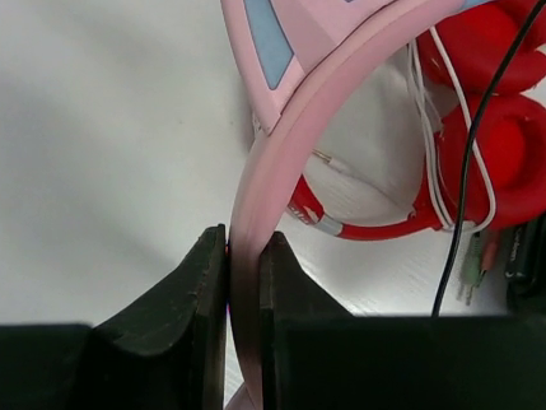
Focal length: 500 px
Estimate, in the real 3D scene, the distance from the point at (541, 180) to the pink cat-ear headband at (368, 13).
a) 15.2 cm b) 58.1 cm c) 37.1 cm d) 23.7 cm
d
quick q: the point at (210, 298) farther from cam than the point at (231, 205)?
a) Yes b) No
b
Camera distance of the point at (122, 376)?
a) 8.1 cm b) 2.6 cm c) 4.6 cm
c
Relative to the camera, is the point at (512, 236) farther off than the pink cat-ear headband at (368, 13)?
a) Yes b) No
a
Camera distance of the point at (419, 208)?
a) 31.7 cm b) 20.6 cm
a
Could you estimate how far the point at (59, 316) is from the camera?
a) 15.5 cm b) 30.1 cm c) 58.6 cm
b
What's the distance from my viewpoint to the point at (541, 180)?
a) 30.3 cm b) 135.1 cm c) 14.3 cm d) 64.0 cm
a
